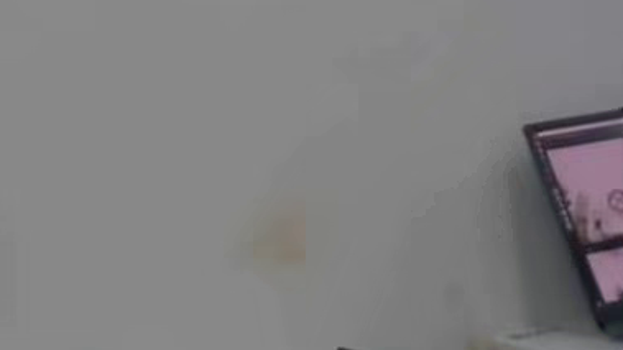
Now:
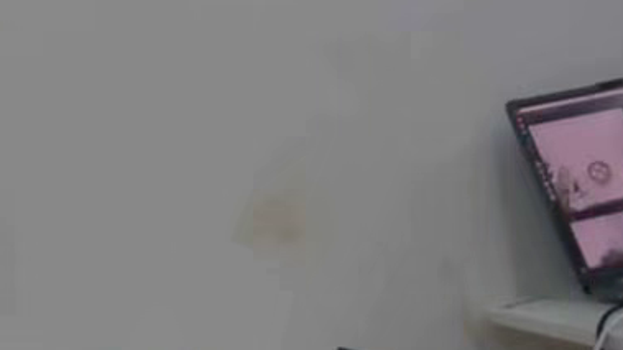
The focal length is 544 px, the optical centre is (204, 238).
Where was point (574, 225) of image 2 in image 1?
[591, 257]
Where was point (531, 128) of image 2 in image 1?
[550, 153]
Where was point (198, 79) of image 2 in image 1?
[205, 92]
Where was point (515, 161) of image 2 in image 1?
[531, 186]
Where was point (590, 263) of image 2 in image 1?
[607, 297]
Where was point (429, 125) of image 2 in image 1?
[443, 146]
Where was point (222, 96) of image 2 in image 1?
[230, 110]
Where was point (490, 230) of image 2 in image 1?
[502, 257]
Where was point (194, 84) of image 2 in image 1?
[201, 97]
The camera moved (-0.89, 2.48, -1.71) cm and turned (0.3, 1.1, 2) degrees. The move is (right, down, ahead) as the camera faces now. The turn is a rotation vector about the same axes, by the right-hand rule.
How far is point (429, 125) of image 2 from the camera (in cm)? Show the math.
Same point in image 1: (443, 146)
Lens distortion: small
Corrected for the turn = (443, 146) rotated by (-0.3, -1.1, -2) degrees = (427, 142)
Disparity in y = 142 - 125 = 17 px
Pixels from centre = 142 - 238 = -96 px
Depth = (focal length · move down - pixels from centre · move ahead) / disparity = (544 · 2.48 - (-96) · (-1.71)) / 17 = (1349.12 - 164.16) / 17 = 1184.96 / 17 = 69.7 cm
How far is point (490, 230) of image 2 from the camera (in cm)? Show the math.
Same point in image 1: (502, 257)
Lens distortion: small
Corrected for the turn = (502, 257) rotated by (-0.3, -1.1, -2) degrees = (489, 250)
Disparity in y = 250 - 230 = 20 px
Pixels from centre = 250 - 238 = 12 px
Depth = (focal length · move down - pixels from centre · move ahead) / disparity = (544 · 2.48 - 12 · (-1.71)) / 20 = (1349.12 - (-20.52)) / 20 = 1369.64 / 20 = 68.5 cm
